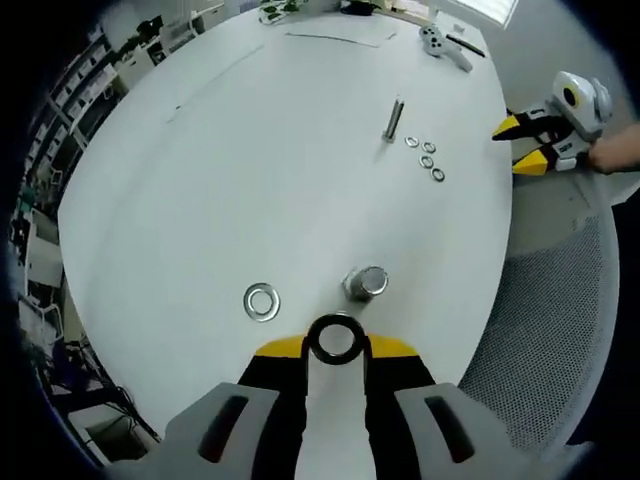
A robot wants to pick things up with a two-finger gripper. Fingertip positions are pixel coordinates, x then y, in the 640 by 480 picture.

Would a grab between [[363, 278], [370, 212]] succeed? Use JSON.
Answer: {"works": false, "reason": "finger_hits_object"}

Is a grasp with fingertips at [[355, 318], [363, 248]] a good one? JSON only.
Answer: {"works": true}

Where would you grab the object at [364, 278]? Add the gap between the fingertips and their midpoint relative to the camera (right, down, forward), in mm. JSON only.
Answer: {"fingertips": [[358, 258], [374, 307]], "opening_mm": 40, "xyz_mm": [26, 30, 157]}

